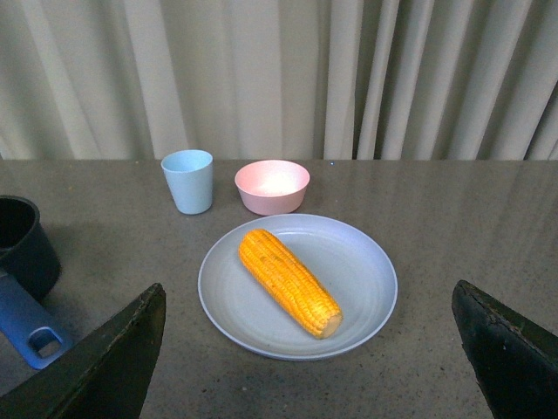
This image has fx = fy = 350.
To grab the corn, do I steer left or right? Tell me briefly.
That's left.
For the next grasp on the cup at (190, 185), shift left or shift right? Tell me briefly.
For the cup at (190, 185), it's left.
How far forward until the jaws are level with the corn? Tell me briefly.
227 mm or so.
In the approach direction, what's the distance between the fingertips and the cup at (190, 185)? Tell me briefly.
It's 387 mm.
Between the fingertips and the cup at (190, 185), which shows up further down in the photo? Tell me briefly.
The fingertips are further down in the photo.
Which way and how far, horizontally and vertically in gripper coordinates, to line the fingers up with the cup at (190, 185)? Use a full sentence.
The gripper should go 140 mm to the left and 151 mm down.
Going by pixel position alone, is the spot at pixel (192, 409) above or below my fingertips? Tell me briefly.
In the photo, the spot at pixel (192, 409) is below the fingertips.
